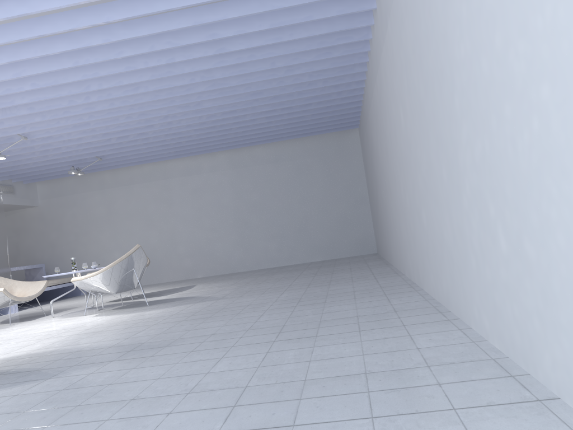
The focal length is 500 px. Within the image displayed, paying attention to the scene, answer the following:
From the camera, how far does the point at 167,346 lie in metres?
3.23

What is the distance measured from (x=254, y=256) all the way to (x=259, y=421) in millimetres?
8548

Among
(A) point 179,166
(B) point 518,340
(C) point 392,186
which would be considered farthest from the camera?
(A) point 179,166

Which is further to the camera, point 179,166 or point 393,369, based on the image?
point 179,166

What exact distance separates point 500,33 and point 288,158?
8663 mm

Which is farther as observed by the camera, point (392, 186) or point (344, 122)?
point (344, 122)

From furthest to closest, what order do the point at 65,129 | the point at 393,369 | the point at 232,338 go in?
the point at 65,129 → the point at 232,338 → the point at 393,369

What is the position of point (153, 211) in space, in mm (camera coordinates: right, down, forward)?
(-2812, -65, 10456)

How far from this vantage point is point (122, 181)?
10547 mm

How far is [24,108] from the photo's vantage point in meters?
5.83

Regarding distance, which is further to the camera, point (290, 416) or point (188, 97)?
point (188, 97)

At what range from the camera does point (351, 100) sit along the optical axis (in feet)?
24.5

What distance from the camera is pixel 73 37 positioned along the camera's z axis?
14.0 ft

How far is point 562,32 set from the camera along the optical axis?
114cm

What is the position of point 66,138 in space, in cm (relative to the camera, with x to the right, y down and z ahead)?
(-321, -112, 725)

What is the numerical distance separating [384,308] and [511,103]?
2165 mm

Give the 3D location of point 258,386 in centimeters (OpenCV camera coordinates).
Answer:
(-12, 71, 205)

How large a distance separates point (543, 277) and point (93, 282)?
532 centimetres

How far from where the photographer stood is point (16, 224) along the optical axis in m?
10.8

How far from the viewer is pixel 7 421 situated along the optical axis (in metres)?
2.08

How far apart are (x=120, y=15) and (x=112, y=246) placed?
7.43 meters

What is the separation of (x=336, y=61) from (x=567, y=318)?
488 centimetres

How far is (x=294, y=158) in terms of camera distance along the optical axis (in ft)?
33.2
